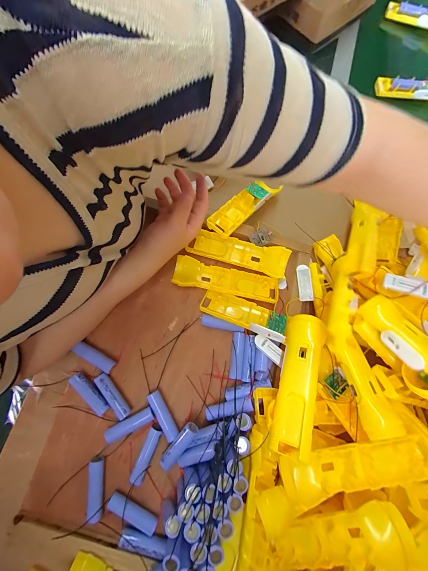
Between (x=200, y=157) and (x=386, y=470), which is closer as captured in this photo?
(x=200, y=157)

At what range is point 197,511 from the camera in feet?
0.922

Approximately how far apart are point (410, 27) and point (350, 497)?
106.2 centimetres

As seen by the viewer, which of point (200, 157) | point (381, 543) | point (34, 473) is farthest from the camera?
point (34, 473)

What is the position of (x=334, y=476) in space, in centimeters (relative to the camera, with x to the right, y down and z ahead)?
(13.2, 20.8, 28.7)

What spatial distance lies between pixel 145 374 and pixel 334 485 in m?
0.259

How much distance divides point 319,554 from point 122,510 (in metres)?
0.232

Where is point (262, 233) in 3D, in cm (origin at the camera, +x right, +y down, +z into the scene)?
(7.9, -8.8, 41.5)

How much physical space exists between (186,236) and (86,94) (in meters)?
0.209

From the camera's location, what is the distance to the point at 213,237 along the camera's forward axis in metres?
0.417

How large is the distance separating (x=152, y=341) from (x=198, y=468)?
17.3 centimetres

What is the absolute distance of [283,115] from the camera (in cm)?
20.2

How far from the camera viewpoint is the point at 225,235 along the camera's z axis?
1.291 feet

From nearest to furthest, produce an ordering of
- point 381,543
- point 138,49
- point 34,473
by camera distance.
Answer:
point 138,49, point 381,543, point 34,473

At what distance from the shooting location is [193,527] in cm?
27.6

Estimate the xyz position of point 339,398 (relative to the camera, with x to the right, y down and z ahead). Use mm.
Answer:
(155, 138, 321)

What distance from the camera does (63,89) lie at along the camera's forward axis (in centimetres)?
13.1

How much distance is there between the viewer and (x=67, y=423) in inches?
13.73

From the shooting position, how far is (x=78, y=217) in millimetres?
218

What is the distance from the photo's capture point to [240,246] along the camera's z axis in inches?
16.18

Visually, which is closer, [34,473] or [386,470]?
[386,470]

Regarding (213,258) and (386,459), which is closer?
(386,459)

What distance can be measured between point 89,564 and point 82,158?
435mm
